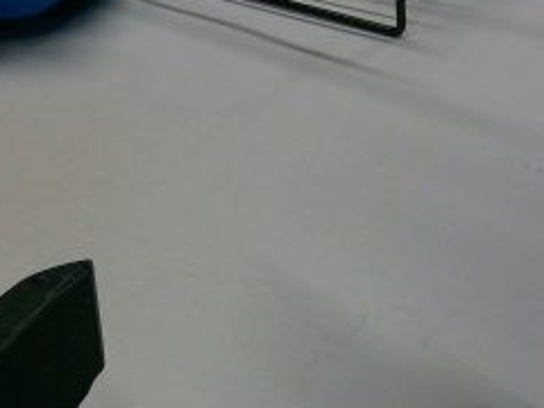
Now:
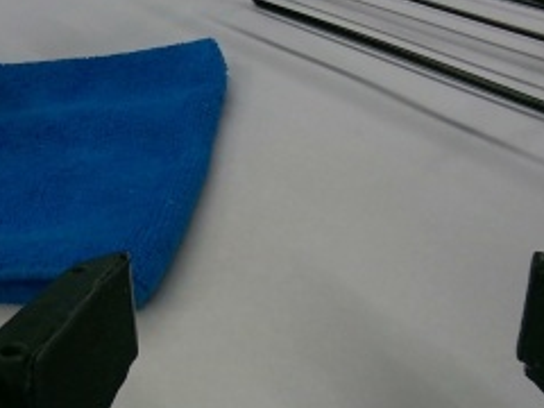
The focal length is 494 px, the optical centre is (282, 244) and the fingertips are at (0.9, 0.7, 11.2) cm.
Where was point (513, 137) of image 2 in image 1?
[354, 56]
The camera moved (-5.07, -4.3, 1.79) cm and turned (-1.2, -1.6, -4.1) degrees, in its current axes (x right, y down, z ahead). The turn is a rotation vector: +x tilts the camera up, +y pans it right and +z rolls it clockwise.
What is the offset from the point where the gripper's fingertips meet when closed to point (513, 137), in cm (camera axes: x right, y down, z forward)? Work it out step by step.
In image 1: (354, 56)
Lens distortion: small
Without the rotation = (354, 56) rotated by (1.2, 1.6, 4.1) degrees = (383, 49)
Parallax in x = 383 - 513 = -130 px
Pixels from centre = 383 - 282 = 101 px
Depth = (focal length · move right - pixels from centre · move ahead) / parallax = (494 · (-5.07) - 101 · 1.79) / (-130) = (-2504.58 - 180.79) / (-130) = -2685.37 / (-130) = 20.7 cm
Right of the camera = (x - centre x) · depth / focal length = (513 - 282) · 20.7 / 494 = 9.7 cm
Down from the camera = (y - centre y) · depth / focal length = (137 - 244) · 20.7 / 494 = -4.5 cm
Offset = (right, down, depth) - fingertips = (9.7, -4.5, 20.7) - (0.9, 0.7, 11.2) = (8.8, -5.2, 9.5) cm
Would the fingertips close on that exact spot? no
